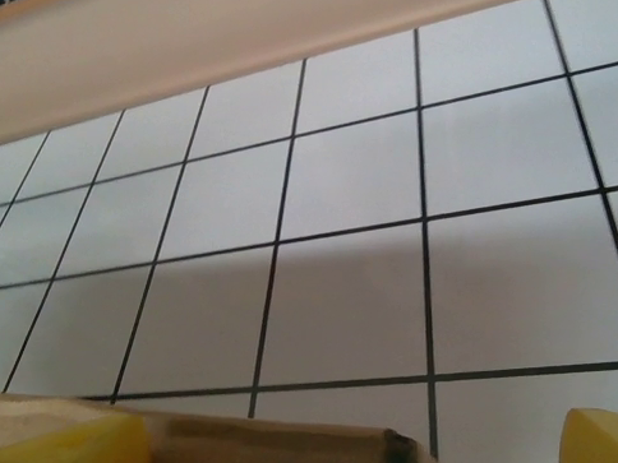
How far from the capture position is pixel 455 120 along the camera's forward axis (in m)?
0.34

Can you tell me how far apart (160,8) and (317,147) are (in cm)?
21.7

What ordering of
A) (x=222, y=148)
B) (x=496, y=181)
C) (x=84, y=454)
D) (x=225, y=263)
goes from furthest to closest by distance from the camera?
1. (x=222, y=148)
2. (x=225, y=263)
3. (x=496, y=181)
4. (x=84, y=454)

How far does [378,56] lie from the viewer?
1.366ft

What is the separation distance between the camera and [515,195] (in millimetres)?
289

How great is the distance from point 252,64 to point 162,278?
0.764 feet

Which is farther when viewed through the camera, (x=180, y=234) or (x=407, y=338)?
(x=180, y=234)

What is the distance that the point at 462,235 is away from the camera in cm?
28.7

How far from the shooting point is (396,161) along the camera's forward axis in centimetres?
34.1

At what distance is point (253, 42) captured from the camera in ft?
1.59

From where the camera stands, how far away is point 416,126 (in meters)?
0.35

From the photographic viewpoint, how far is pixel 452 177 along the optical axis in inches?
12.38

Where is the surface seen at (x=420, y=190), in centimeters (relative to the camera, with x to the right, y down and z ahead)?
(7.1, -2.6, 31.9)

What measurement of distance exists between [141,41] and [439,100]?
30.5 cm

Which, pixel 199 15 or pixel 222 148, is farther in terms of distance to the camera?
pixel 199 15

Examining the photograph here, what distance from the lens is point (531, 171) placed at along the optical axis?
0.29 meters

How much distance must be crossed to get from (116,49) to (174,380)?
13.94 inches

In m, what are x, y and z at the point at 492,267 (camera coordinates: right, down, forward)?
(0.100, 0.020, 0.269)

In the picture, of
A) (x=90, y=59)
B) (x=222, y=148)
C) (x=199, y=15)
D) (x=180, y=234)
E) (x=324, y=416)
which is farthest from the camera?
(x=90, y=59)

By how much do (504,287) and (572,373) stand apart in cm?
5.5

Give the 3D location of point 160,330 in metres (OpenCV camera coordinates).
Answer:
(-0.098, 0.066, 0.336)

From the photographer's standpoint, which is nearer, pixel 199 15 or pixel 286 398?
pixel 286 398

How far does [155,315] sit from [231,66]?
0.870 ft
